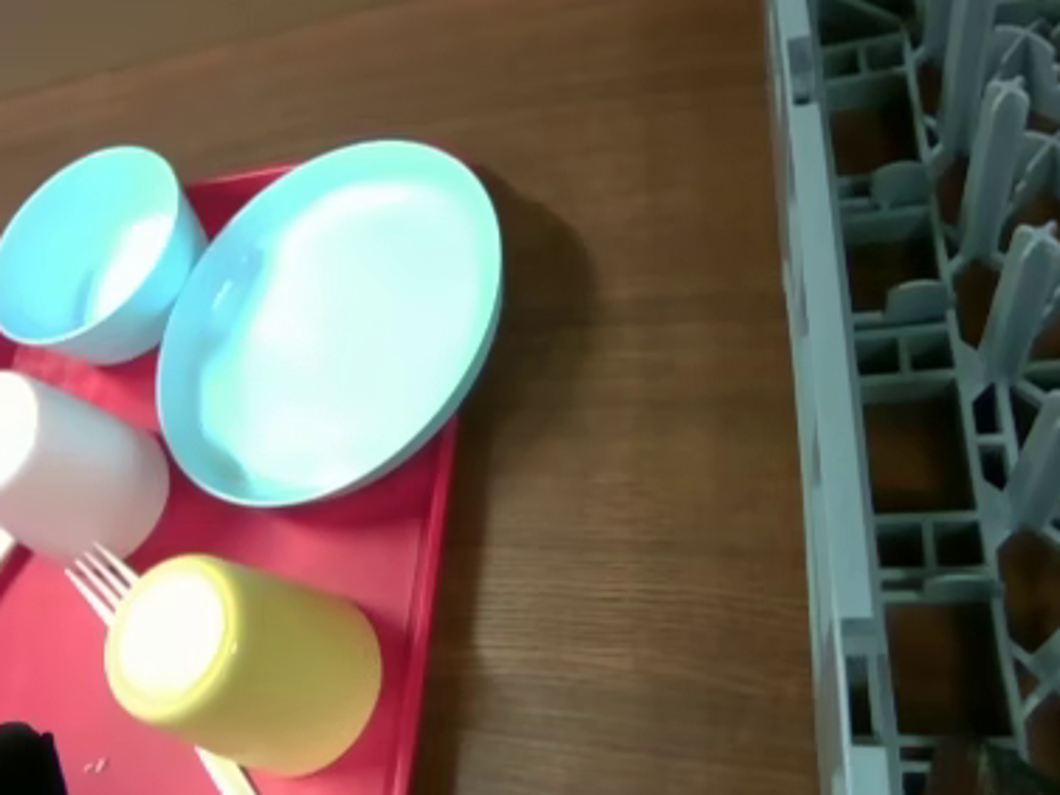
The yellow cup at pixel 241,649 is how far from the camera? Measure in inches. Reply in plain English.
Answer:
The z-distance from the camera to the yellow cup at pixel 241,649 is 11.5 inches.
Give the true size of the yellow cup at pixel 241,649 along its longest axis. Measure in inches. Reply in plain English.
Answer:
The physical length of the yellow cup at pixel 241,649 comes to roughly 3.9 inches.
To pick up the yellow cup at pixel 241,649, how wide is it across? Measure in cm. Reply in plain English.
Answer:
From the image, the width of the yellow cup at pixel 241,649 is estimated at 6.2 centimetres.
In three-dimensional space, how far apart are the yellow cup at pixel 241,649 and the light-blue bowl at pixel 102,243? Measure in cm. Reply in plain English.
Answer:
The yellow cup at pixel 241,649 and the light-blue bowl at pixel 102,243 are 30.5 centimetres apart.
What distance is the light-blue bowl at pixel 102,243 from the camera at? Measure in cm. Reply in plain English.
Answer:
Relative to the camera, the light-blue bowl at pixel 102,243 sits at a depth of 50.3 centimetres.
